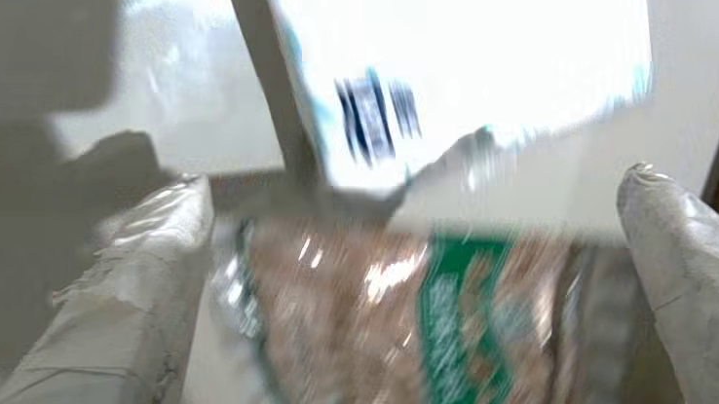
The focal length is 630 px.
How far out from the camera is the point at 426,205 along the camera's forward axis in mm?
376

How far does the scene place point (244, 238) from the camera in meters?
0.37

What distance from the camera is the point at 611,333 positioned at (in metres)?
0.42

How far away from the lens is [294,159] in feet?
1.15

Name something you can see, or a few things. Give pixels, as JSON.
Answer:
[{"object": "snack bag", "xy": [413, 341]}]

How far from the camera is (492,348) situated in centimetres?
41.9

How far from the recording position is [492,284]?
16.37 inches
